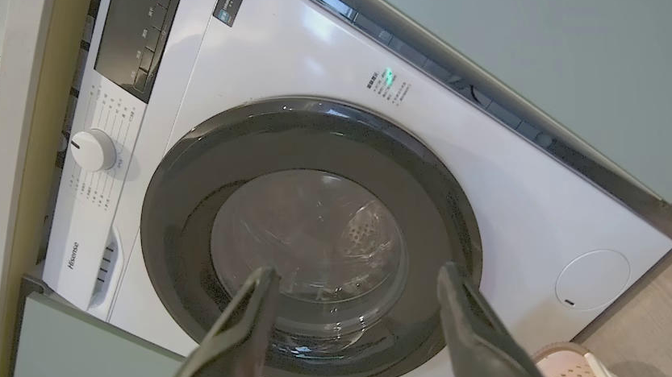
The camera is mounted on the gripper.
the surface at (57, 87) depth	52.6cm
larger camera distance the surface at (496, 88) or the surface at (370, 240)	the surface at (370, 240)
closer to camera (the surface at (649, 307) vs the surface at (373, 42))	the surface at (373, 42)
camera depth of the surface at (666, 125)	48.4cm
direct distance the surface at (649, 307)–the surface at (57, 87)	89.1cm
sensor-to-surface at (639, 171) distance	50.7cm
